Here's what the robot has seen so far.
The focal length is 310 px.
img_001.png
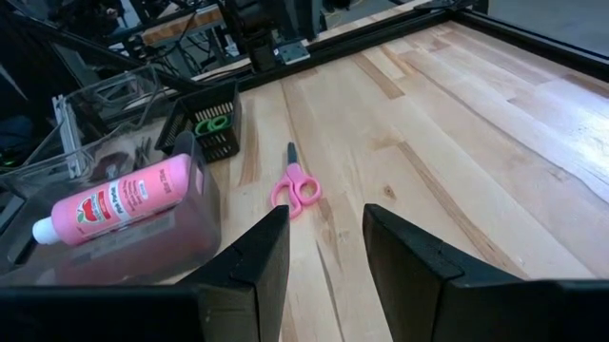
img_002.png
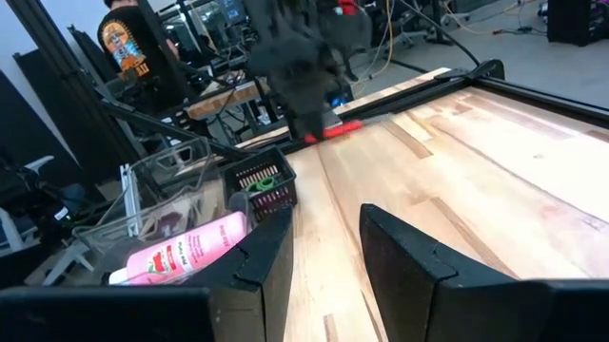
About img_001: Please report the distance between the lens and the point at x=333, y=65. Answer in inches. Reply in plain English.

23.0 in, roughly.

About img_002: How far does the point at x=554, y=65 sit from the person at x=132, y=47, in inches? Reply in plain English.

My estimate is 123.4 in.

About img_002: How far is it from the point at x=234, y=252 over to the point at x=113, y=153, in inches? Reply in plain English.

Around 26.6 in, point to point.

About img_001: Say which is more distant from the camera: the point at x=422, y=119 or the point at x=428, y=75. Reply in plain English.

The farther one is the point at x=428, y=75.

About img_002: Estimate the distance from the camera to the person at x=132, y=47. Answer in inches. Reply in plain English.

Close to 68.0 in.

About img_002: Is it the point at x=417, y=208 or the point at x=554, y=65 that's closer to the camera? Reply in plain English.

The point at x=417, y=208, it seems.

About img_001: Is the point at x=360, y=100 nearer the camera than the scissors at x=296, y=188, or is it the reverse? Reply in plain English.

The closer one is the scissors at x=296, y=188.

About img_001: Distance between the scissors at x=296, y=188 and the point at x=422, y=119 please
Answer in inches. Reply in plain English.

Looks like 7.2 in.

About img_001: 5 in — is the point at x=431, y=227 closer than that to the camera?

no

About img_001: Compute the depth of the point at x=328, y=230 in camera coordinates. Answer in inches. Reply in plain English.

Its depth is about 11.9 in.

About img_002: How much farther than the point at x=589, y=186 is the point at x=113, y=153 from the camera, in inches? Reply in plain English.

My estimate is 12.2 in.

